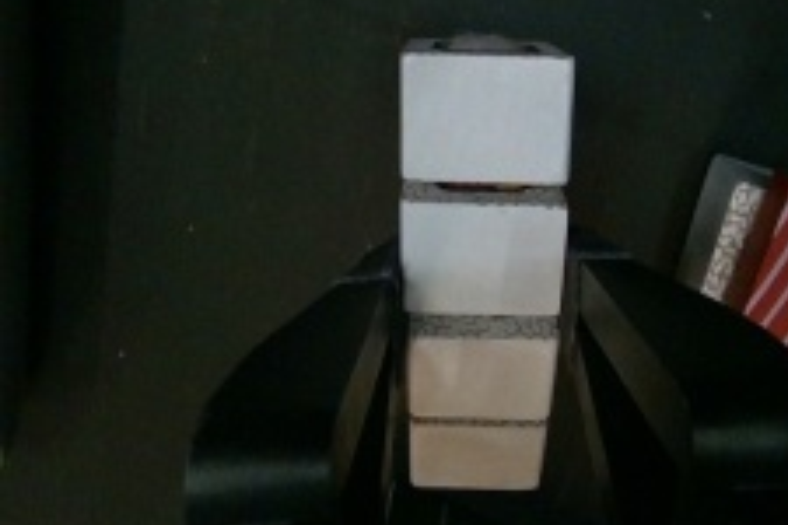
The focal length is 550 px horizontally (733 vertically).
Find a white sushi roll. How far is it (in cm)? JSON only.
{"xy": [488, 215], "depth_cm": 11.6}
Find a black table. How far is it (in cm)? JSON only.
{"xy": [176, 57], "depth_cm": 18.3}
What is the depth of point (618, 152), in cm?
17.2
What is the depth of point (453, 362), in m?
0.123
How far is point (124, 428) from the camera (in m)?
0.221
